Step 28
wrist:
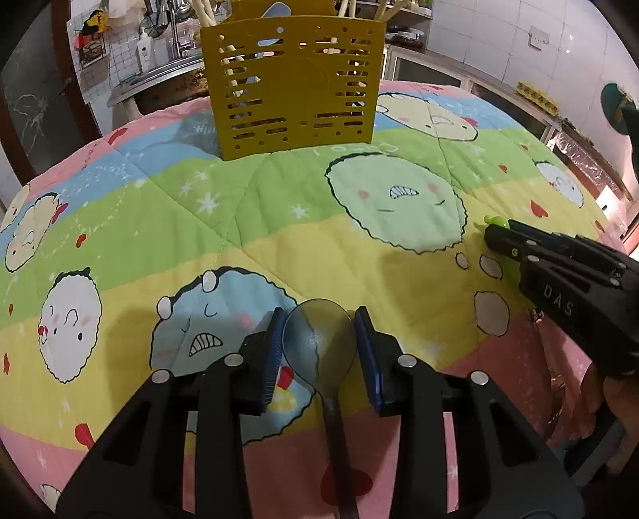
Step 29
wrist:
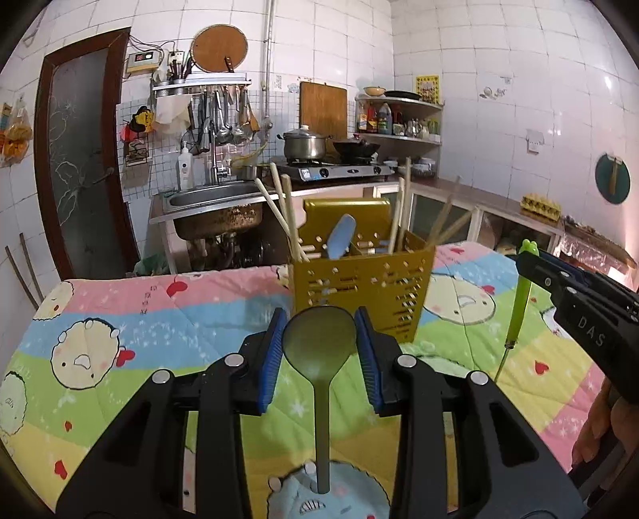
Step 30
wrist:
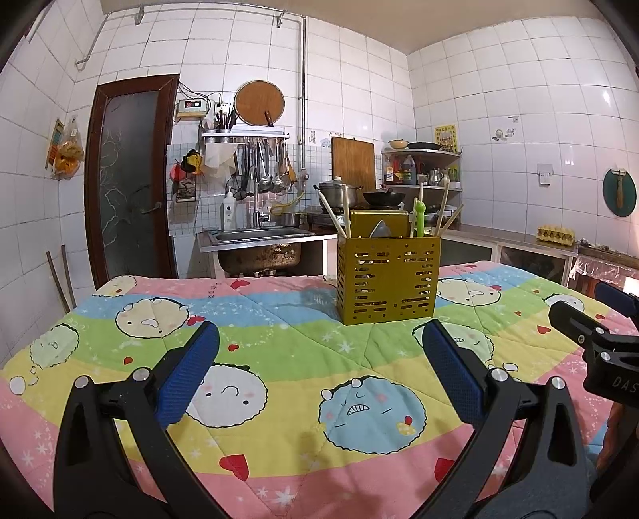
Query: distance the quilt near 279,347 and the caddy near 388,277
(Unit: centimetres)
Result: The segment joining the quilt near 279,347 and the caddy near 388,277 has a length of 18 cm.
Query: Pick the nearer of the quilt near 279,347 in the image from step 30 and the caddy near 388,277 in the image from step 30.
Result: Of the quilt near 279,347 in the image from step 30 and the caddy near 388,277 in the image from step 30, the shallower in depth is the quilt.
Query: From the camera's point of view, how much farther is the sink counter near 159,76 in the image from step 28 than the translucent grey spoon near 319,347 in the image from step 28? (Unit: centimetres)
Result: The distance from the camera to the sink counter near 159,76 in the image from step 28 exceeds that to the translucent grey spoon near 319,347 in the image from step 28 by 46 cm.
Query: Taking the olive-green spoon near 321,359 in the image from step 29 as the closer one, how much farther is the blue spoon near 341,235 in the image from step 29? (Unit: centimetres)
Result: Compared with the olive-green spoon near 321,359 in the image from step 29, the blue spoon near 341,235 in the image from step 29 is farther from the lens by 17 cm.
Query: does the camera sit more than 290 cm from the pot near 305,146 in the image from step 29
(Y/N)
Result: N.
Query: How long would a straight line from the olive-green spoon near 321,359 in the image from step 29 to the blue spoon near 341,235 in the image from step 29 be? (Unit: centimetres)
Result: Measured in 3D, the distance from the olive-green spoon near 321,359 in the image from step 29 to the blue spoon near 341,235 in the image from step 29 is 19 cm.
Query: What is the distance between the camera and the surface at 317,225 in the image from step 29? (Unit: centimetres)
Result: The surface at 317,225 in the image from step 29 is at a depth of 28 cm.
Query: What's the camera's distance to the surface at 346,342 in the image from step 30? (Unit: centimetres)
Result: The depth at the surface at 346,342 in the image from step 30 is 30 cm.
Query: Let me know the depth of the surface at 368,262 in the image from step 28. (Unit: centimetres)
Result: The surface at 368,262 in the image from step 28 sits 15 cm from the camera.
